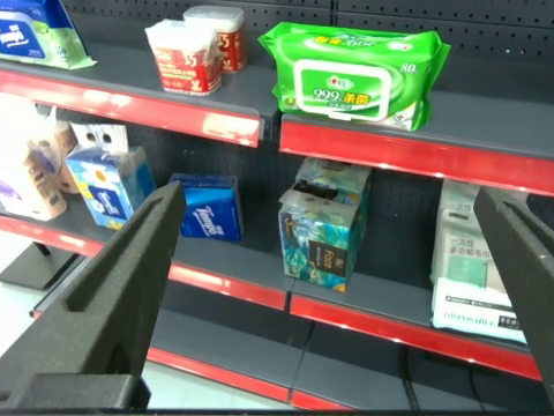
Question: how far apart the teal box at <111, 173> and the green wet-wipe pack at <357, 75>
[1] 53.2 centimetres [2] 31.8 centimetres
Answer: [1] 53.2 centimetres

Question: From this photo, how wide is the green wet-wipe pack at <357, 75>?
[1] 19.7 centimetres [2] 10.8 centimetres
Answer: [2] 10.8 centimetres

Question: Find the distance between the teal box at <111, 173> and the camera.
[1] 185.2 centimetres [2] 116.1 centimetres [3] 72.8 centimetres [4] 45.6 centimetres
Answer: [3] 72.8 centimetres

